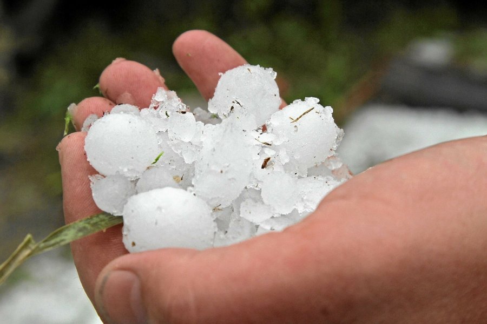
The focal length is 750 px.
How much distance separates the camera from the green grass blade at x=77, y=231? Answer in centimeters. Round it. Approximately 24 cm
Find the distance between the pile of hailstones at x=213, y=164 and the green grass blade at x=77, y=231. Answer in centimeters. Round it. Approximately 5 cm
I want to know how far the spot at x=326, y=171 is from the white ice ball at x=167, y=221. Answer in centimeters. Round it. Approximately 8 cm
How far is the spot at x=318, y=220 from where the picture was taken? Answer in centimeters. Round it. Approximately 21 cm
